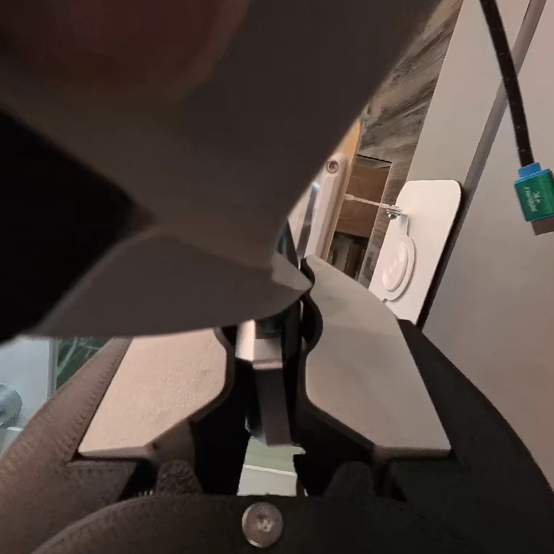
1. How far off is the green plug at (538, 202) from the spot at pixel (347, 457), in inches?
7.7
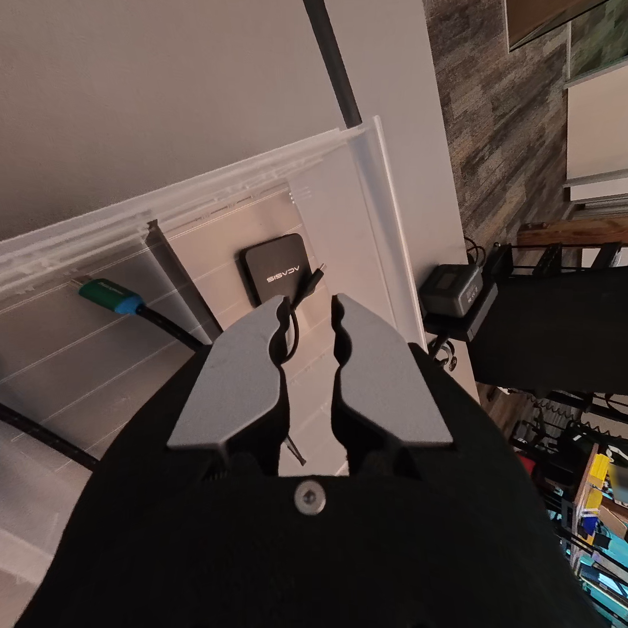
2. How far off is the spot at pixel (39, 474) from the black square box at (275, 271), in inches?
8.5
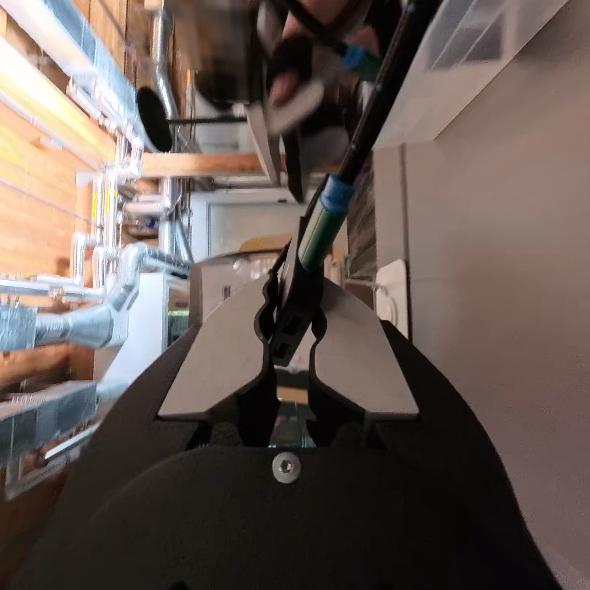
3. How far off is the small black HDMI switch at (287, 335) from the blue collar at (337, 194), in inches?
2.4
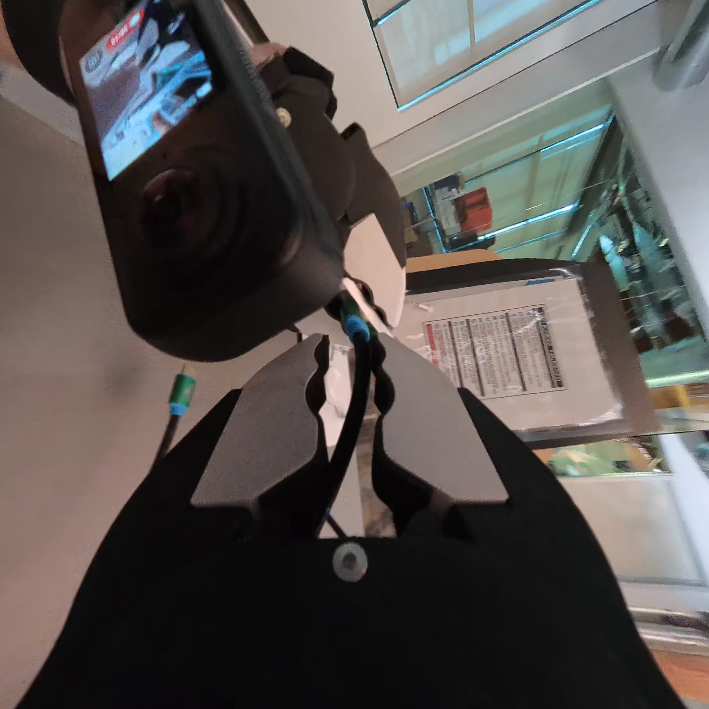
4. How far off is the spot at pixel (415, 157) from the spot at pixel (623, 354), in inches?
125.3
